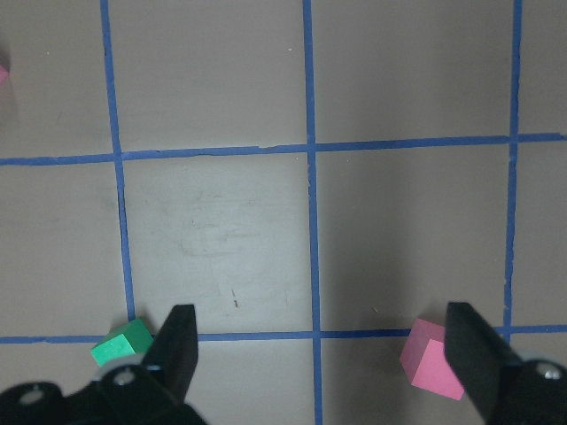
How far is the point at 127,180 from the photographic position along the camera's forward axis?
51.1 centimetres

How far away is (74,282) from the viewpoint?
1.746 feet

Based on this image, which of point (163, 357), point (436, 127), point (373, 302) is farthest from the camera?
point (373, 302)

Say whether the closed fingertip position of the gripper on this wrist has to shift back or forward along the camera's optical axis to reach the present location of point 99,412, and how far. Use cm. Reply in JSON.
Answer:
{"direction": "back", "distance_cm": 6.8}

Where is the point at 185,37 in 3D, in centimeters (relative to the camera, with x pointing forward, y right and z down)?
(48.5, -12.3, -20.3)

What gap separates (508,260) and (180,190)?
16.23 inches

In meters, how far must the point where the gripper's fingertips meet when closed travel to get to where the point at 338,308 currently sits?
0.378

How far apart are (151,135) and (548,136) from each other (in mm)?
473

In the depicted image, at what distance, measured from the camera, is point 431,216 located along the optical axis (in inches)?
19.85

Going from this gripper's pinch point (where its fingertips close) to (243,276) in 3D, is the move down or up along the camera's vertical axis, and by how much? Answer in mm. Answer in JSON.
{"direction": "down", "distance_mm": 44}

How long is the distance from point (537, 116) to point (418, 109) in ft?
0.455

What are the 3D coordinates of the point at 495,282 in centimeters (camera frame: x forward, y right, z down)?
(51.3, 25.4, 8.8)

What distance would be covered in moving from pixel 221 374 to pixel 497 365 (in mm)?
491

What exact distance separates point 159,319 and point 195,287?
64 mm

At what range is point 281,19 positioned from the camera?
478 mm

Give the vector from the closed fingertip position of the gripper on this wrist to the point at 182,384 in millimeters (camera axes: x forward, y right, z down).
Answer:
(-35, -44, 14)

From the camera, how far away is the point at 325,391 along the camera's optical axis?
0.541 m

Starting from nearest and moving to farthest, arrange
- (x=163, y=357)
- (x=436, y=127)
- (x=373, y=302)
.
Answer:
1. (x=163, y=357)
2. (x=436, y=127)
3. (x=373, y=302)

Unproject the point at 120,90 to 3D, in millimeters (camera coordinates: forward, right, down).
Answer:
(496, -204, -144)

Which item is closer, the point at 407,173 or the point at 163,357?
the point at 163,357

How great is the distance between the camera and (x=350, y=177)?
1.642 ft

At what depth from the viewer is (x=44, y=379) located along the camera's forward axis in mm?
553

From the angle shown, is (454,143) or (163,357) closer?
(163,357)

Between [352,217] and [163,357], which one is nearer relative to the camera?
[163,357]

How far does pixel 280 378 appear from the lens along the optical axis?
1.774ft

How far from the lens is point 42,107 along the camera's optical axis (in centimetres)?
50.2

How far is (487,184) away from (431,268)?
0.400 ft
